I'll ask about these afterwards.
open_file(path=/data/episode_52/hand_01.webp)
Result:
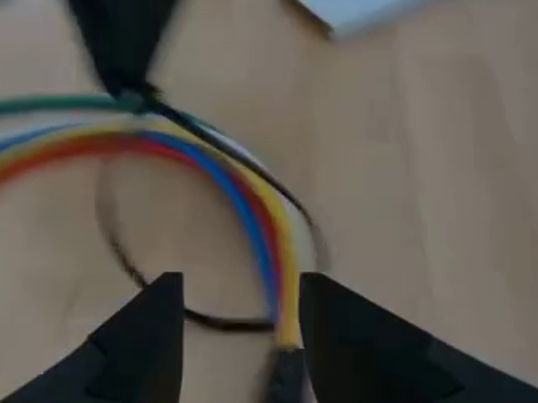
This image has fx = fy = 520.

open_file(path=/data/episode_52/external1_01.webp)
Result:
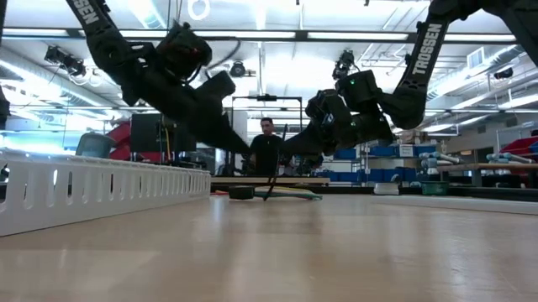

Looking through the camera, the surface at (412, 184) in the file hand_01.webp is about 22.1 centimetres away.
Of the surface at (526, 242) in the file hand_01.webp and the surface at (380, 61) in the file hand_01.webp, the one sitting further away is the surface at (380, 61) in the file hand_01.webp.
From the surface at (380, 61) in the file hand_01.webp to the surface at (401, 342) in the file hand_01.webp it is 21.2 centimetres.
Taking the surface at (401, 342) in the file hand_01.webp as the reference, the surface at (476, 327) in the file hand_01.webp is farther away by 10.7 centimetres.
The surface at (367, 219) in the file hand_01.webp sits 20.9 centimetres from the camera.
